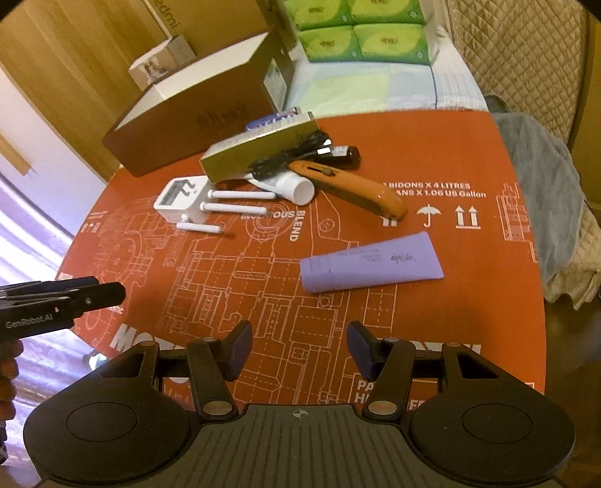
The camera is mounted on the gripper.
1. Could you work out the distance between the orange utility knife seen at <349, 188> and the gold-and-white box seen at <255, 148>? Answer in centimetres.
In the real scene, the orange utility knife seen at <349, 188> and the gold-and-white box seen at <255, 148> are separated by 12.5 centimeters, point to point.
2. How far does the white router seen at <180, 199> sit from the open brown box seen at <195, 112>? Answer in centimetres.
Straight-line distance, the open brown box seen at <195, 112> to the white router seen at <180, 199>: 15.4 centimeters.
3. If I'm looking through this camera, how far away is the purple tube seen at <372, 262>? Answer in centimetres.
From the lens, the purple tube seen at <372, 262> is about 21.0 centimeters away.
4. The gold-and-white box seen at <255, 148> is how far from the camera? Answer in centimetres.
The camera sees the gold-and-white box seen at <255, 148> at a depth of 29.8 centimeters.
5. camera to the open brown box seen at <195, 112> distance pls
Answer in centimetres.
Seen from the camera, the open brown box seen at <195, 112> lies at a depth of 36.6 centimeters.
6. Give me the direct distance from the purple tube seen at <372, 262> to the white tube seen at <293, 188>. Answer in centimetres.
The real-world distance between the purple tube seen at <372, 262> and the white tube seen at <293, 188> is approximately 11.2 centimeters.
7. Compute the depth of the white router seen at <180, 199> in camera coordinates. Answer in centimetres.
The white router seen at <180, 199> appears at a camera distance of 32.7 centimeters.
